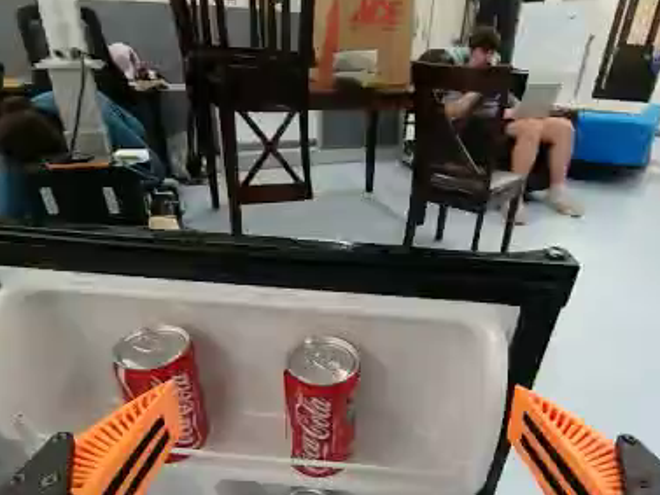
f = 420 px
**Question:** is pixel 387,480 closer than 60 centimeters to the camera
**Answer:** Yes.

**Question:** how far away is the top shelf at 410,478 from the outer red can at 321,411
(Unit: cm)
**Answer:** 8.9 centimeters.

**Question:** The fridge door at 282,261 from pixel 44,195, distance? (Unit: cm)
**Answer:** 128.8 centimeters.

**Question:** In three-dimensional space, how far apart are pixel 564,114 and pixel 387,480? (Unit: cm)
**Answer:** 331.0 centimeters.

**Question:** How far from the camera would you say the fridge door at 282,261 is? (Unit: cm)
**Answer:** 29.7 centimeters.

